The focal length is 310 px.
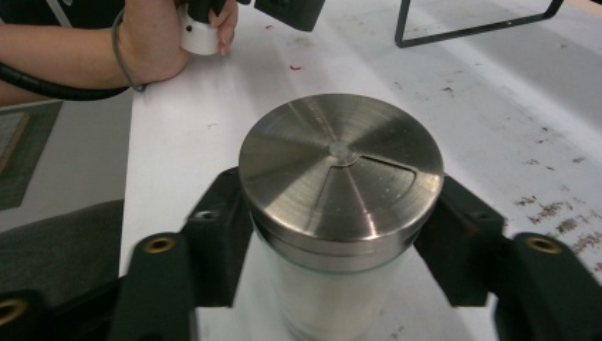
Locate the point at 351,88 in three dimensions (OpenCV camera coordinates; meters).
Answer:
(0.044, -0.071, 0.271)

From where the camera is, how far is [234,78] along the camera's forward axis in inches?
11.28

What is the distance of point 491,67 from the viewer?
287 millimetres

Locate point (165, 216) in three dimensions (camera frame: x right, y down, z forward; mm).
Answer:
(-82, 28, 187)

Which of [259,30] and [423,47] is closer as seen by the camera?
[423,47]

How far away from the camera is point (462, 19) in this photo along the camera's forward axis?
0.359m

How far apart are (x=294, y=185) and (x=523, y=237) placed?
0.163ft

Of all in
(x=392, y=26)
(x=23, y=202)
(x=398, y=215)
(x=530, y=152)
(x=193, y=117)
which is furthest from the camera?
(x=23, y=202)

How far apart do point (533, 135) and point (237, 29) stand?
308mm

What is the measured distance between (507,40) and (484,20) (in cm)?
5.1

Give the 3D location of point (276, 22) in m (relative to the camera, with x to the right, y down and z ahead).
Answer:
(-0.029, -0.176, 0.367)

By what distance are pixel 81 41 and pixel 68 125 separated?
1.338 metres

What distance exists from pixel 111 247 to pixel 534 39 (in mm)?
489

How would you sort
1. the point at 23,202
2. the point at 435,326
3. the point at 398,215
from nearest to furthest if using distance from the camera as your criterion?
1. the point at 398,215
2. the point at 435,326
3. the point at 23,202

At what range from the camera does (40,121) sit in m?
1.321

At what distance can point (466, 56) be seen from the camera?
30.3 centimetres

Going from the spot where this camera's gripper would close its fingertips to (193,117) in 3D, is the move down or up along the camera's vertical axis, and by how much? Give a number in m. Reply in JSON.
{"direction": "up", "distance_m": 0.049}

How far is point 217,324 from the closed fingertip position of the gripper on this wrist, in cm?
8.9

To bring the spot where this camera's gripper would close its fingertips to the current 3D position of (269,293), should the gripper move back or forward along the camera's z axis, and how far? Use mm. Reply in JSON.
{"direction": "forward", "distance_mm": 42}

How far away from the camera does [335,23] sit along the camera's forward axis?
1.182ft

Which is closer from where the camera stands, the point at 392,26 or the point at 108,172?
the point at 392,26

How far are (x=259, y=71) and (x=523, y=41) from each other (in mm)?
275

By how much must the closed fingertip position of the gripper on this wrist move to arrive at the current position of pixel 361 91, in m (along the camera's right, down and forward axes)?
(0.044, -0.074, 0.154)

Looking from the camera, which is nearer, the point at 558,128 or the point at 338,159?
the point at 338,159

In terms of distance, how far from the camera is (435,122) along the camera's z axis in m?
0.236

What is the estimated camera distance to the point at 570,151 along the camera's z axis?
0.212 meters

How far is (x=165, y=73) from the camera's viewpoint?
0.903 ft
